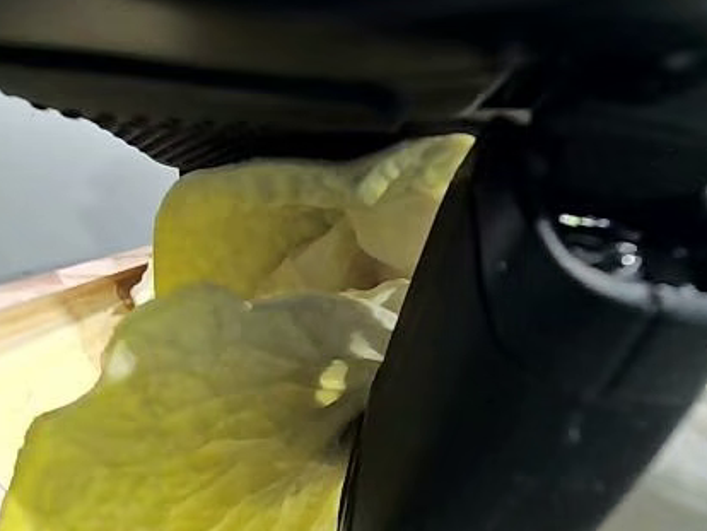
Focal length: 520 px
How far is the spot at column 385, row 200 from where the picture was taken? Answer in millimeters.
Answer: around 85 mm
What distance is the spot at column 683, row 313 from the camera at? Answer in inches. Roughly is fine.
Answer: around 2 in
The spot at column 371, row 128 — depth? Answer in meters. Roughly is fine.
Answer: around 0.07 m
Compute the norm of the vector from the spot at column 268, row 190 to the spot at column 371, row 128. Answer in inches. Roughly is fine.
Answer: around 1 in
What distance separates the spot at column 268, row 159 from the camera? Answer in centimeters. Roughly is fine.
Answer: around 9 cm
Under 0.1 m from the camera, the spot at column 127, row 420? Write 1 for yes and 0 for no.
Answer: 1
